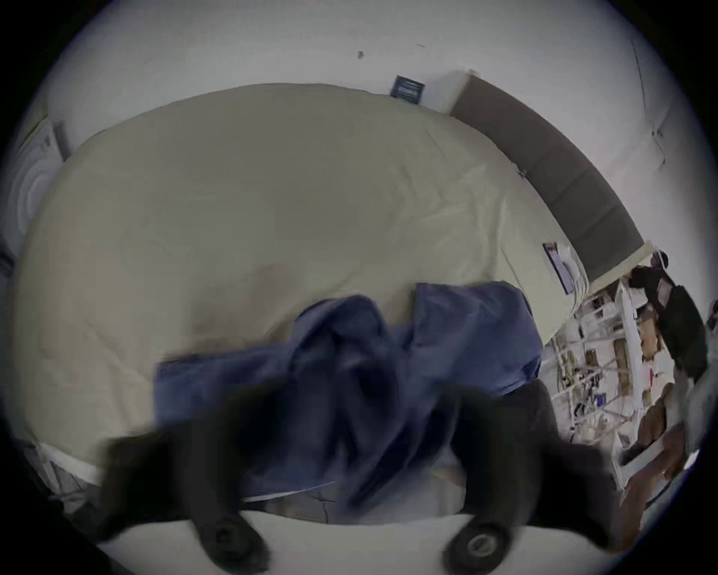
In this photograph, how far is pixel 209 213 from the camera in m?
0.201

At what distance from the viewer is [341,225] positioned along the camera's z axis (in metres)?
0.249

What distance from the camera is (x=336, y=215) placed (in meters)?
0.254

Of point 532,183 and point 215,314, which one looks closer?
point 215,314

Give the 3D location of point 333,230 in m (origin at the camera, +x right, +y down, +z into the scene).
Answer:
(-0.030, -0.067, 0.241)

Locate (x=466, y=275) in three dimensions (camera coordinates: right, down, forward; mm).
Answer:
(157, -19, 287)

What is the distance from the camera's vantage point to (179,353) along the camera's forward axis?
135 mm

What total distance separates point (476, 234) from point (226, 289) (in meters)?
0.388

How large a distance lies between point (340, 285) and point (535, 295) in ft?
1.291

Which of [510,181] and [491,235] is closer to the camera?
[491,235]

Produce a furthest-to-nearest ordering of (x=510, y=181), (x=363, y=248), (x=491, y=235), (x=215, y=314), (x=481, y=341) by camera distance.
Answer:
(x=510, y=181) > (x=491, y=235) > (x=363, y=248) > (x=481, y=341) > (x=215, y=314)

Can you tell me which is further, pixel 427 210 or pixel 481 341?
pixel 427 210

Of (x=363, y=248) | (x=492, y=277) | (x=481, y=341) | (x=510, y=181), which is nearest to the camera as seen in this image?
(x=481, y=341)

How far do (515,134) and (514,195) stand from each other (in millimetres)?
432

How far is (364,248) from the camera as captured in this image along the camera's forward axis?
24.4 cm

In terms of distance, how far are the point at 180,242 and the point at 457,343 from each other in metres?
0.309

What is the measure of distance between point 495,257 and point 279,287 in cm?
35.2

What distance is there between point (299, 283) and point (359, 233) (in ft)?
0.326

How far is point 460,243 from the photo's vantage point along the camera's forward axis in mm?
313

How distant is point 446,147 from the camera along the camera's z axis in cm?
49.9

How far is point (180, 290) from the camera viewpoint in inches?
6.19

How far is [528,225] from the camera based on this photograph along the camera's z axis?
0.442m

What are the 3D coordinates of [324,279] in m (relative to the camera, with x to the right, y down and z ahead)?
(-0.035, -0.009, 0.208)
